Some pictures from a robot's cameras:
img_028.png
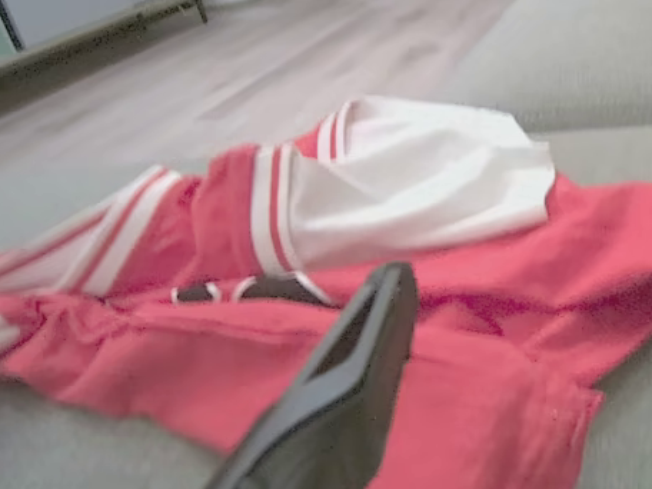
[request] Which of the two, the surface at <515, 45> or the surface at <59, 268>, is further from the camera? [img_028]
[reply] The surface at <515, 45>
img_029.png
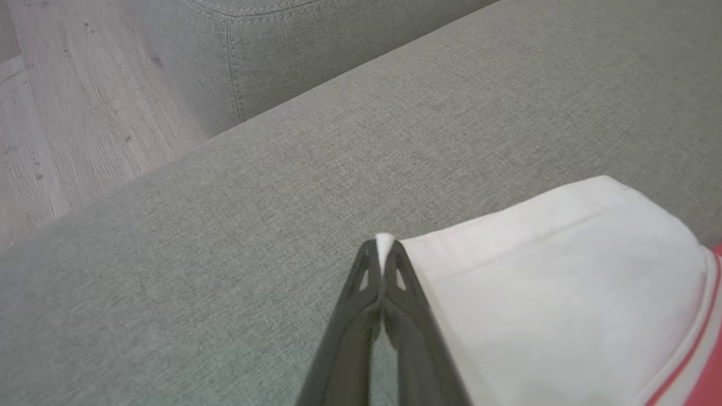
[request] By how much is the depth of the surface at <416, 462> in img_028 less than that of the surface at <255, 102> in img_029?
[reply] 8.9 centimetres
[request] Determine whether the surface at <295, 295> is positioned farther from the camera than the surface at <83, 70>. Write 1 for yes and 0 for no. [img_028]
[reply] 0
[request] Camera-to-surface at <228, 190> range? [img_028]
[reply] 31.0 centimetres
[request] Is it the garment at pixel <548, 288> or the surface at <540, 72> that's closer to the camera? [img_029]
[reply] The garment at pixel <548, 288>
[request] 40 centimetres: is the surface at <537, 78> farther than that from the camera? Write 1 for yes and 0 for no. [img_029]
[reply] 0
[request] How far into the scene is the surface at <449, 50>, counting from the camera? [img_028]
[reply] 205.9 centimetres
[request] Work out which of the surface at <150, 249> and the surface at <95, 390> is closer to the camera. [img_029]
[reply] The surface at <95, 390>
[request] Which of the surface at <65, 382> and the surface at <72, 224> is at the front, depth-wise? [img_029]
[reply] The surface at <65, 382>
